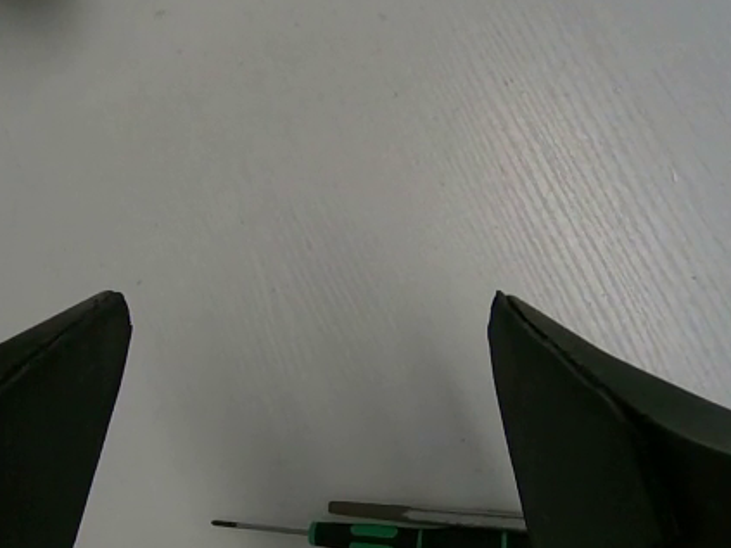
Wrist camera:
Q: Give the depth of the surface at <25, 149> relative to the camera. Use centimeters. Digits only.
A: 36.2
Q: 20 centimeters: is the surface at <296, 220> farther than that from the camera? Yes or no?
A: yes
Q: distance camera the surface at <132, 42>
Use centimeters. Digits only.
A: 35.4
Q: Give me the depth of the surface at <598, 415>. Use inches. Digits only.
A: 3.7
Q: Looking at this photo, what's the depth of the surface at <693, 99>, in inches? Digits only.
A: 11.6
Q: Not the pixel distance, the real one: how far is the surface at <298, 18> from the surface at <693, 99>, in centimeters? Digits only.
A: 18.9
